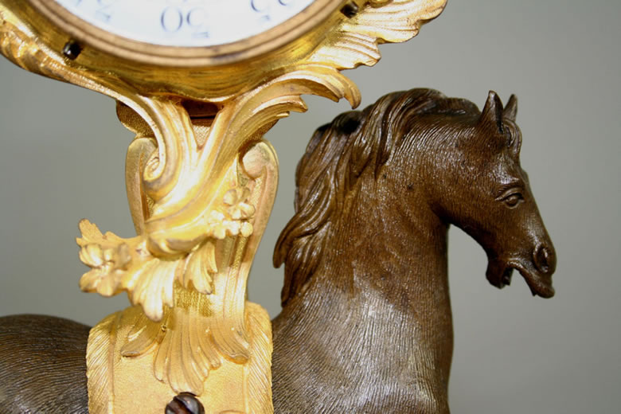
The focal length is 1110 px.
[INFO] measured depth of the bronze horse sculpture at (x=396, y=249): 29.1 centimeters
